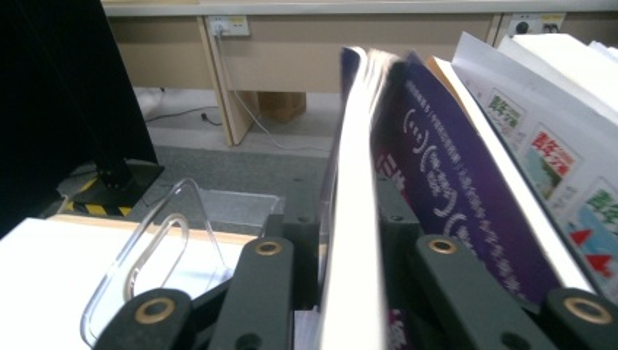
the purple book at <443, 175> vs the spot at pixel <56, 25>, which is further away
The spot at pixel <56, 25>
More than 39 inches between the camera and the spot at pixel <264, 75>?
Yep
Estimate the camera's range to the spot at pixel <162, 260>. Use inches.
15.2 inches
